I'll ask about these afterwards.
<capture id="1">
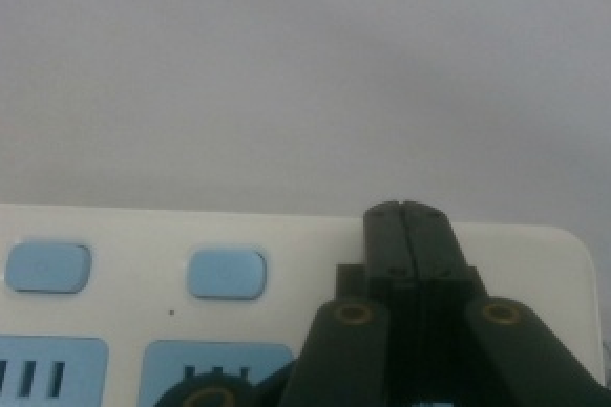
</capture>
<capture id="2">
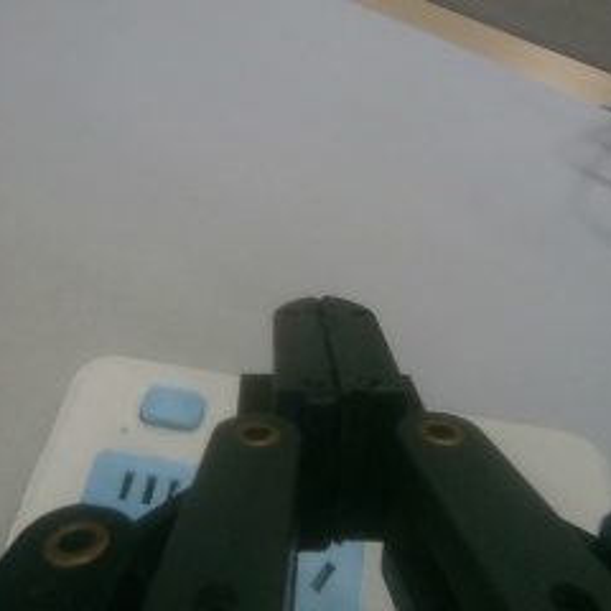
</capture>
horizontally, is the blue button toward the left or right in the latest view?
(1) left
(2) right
1
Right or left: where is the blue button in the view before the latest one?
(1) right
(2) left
2
